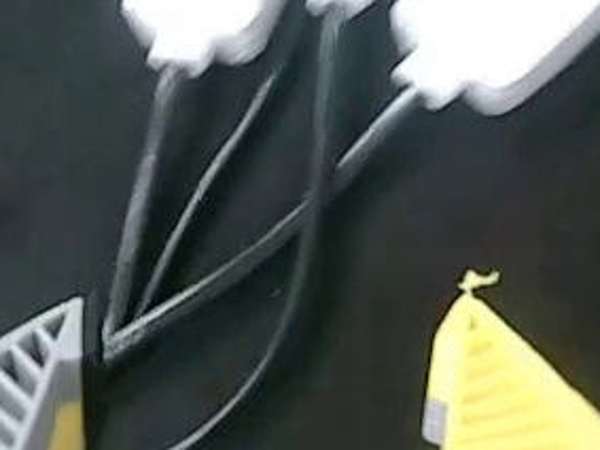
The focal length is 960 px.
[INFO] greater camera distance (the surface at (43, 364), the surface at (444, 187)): The surface at (444, 187)
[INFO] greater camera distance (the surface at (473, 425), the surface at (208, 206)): The surface at (208, 206)
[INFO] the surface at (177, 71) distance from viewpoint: 19.6 cm
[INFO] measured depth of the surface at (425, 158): 19.7 cm
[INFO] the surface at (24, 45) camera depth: 21.3 cm
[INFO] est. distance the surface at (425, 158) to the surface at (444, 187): 0.7 cm
